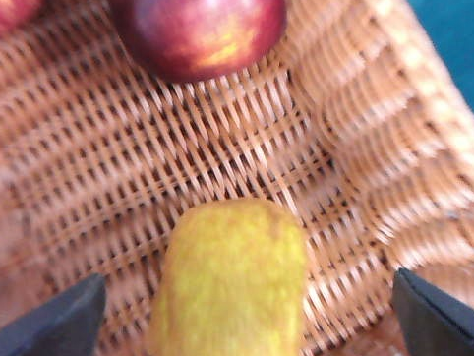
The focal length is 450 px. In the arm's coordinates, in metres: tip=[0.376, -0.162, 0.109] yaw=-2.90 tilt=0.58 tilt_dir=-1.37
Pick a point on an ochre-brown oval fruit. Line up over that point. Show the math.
Ochre-brown oval fruit: at (229, 299)
Going straight down, the gripper lands at: (253, 282)
Gap right in the picture ≈ -0.008 m
Gap up in the picture ≈ -0.005 m
Picture right, in the arm's axes = (cos(yaw), sin(yaw)) = (cos(-2.90), sin(-2.90)) = (-0.971, -0.239)
Picture up, in the arm's axes = (-sin(yaw), cos(yaw)) = (0.239, -0.971)
Move = gap right × picture right + gap up × picture up = -0.008 × (-0.971, -0.239) + (-0.005) × (0.239, -0.971) = (0.007, 0.007) m
Target = tip + move = (0.376, -0.162) + (0.007, 0.007) = (0.383, -0.155) m
Length of the move = √(0.007² + 0.007²) = 0.010 m
Lined up already (within 0.02 m)? 0.010 < 0.02, so yes
